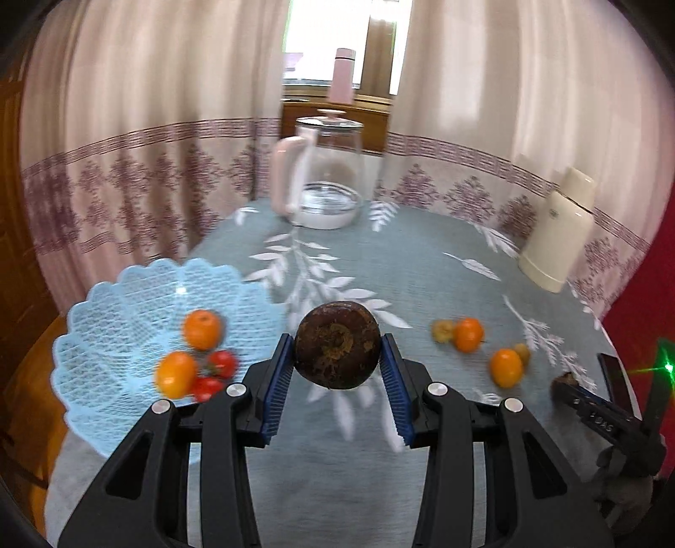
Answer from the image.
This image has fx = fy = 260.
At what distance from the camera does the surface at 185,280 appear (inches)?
9.7in.

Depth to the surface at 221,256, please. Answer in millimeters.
341mm.

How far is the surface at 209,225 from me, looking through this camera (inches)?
26.6in.

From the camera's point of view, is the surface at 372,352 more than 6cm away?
Yes.

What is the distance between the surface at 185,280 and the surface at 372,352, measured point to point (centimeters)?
22.6cm.

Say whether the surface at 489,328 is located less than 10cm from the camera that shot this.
No.

